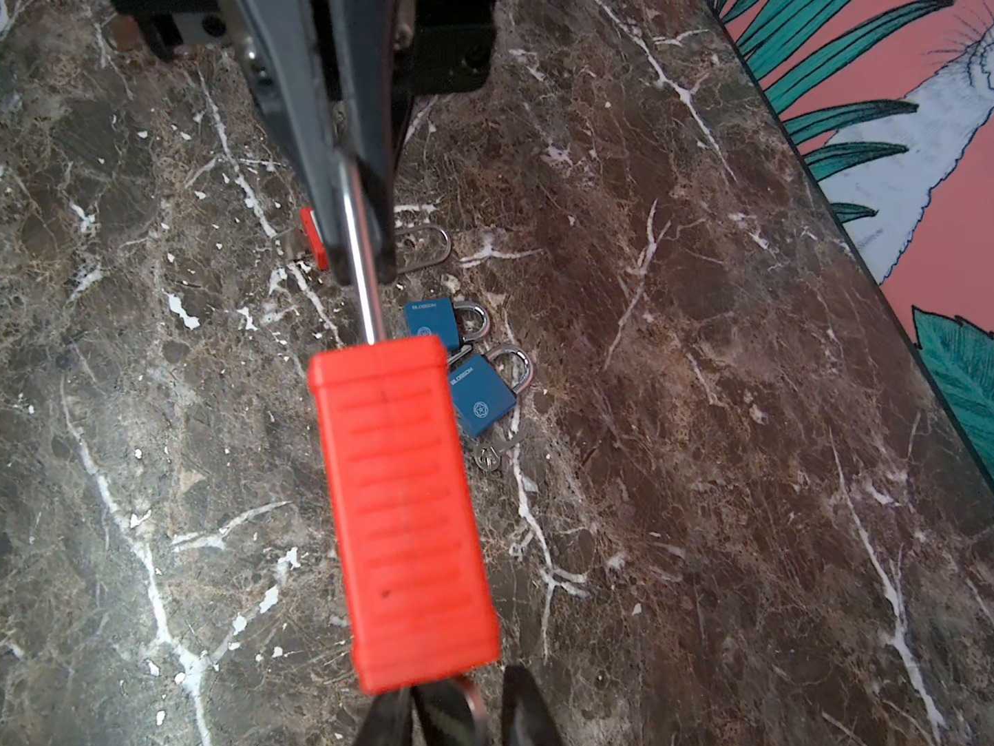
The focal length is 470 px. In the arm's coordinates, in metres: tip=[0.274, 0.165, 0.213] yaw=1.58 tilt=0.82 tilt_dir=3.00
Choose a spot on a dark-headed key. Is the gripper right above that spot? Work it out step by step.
Dark-headed key: pixel (456, 722)
Going straight down, the gripper lands at: (447, 691)
Offset right in the picture ≈ -0.003 m
Offset up in the picture ≈ 0.000 m
Picture right, in the arm's axes = (cos(yaw), sin(yaw)) = (cos(1.58), sin(1.58)) = (-0.009, 1.000)
Picture up, in the arm's axes = (-sin(yaw), cos(yaw)) = (-1.000, -0.009)
Move = offset right × picture right + offset up × picture up = -0.003 × (-0.009, 1.000) + 0.000 × (-1.000, -0.009) = (0.000, -0.003) m
Target = tip + move = (0.274, 0.165) + (0.000, -0.003) = (0.274, 0.162) m
Length of the move = √(0.000² + (-0.003)²) = 0.003 m
Lined up (within 0.02 m)? 0.003 < 0.02, so yes
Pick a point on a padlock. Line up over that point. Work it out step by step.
Padlock: pixel (405, 515)
Going straight down, the gripper lands at: (447, 691)
Offset right in the picture ≈ -0.012 m
Offset up in the picture ≈ 0.027 m
Picture right, in the arm's axes = (cos(yaw), sin(yaw)) = (cos(1.58), sin(1.58)) = (-0.009, 1.000)
Picture up, in the arm's axes = (-sin(yaw), cos(yaw)) = (-1.000, -0.009)
Move = offset right × picture right + offset up × picture up = -0.012 × (-0.009, 1.000) + 0.027 × (-1.000, -0.009) = (-0.027, -0.012) m
Target = tip + move = (0.274, 0.165) + (-0.027, -0.012) = (0.247, 0.153) m
Length of the move = √((-0.027)² + (-0.012)²) = 0.030 m
Lined up to begin with (within 0.02 m)? 0.030 ≥ 0.02, so no
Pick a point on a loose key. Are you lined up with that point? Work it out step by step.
Loose key: pixel (488, 455)
Going straight down, the gripper lands at: (447, 691)
Offset right in the picture ≈ 0.061 m
Offset up in the picture ≈ 0.105 m
Picture right, in the arm's axes = (cos(yaw), sin(yaw)) = (cos(1.58), sin(1.58)) = (-0.009, 1.000)
Picture up, in the arm's axes = (-sin(yaw), cos(yaw)) = (-1.000, -0.009)
Move = offset right × picture right + offset up × picture up = 0.061 × (-0.009, 1.000) + 0.105 × (-1.000, -0.009) = (-0.106, 0.060) m
Target = tip + move = (0.274, 0.165) + (-0.106, 0.060) = (0.168, 0.225) m
Length of the move = √((-0.106)² + 0.060²) = 0.122 m
Lined up (within 0.02 m)? 0.122 ≥ 0.02, so no
